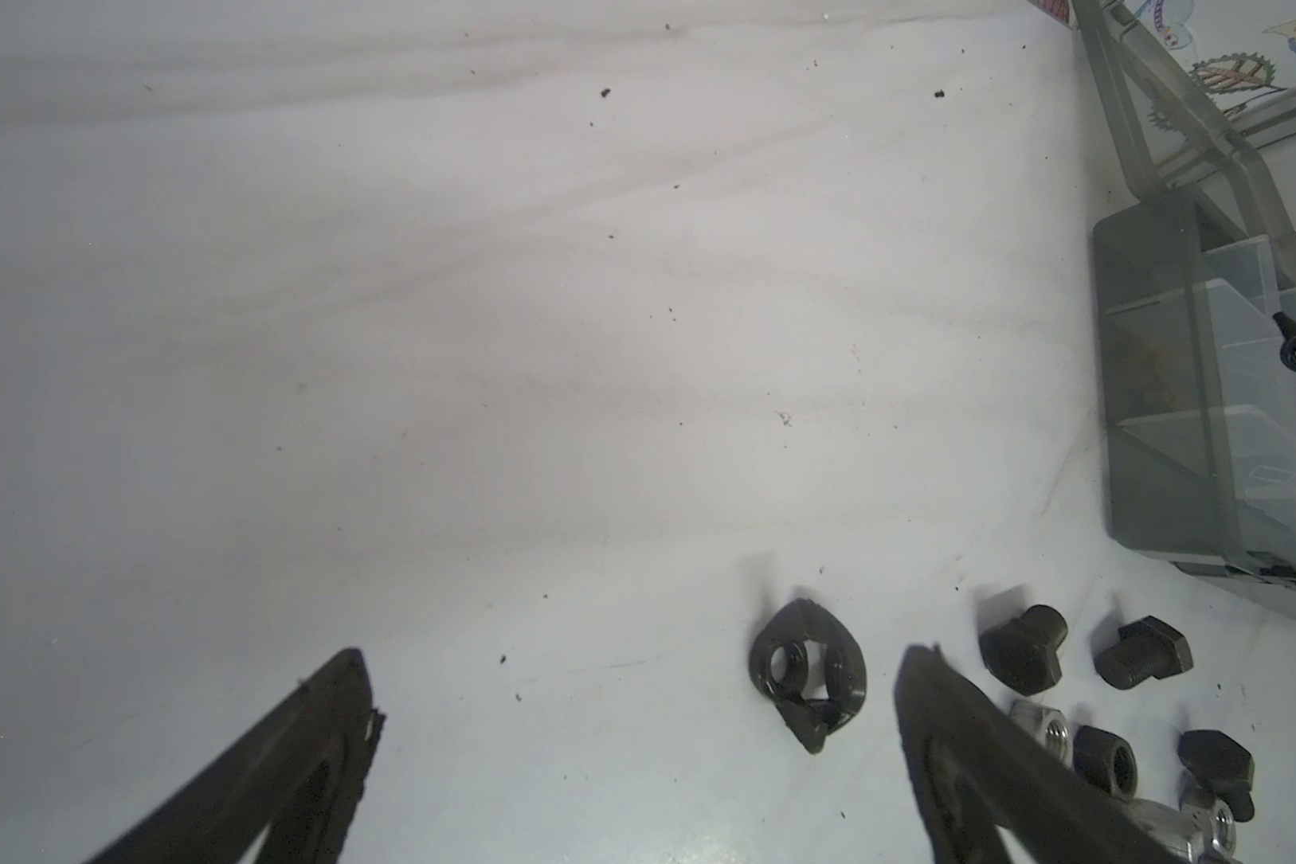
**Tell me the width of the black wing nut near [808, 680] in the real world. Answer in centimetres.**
About 3.3 centimetres, judging by the image.

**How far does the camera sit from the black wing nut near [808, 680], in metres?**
I'd estimate 0.178 metres.

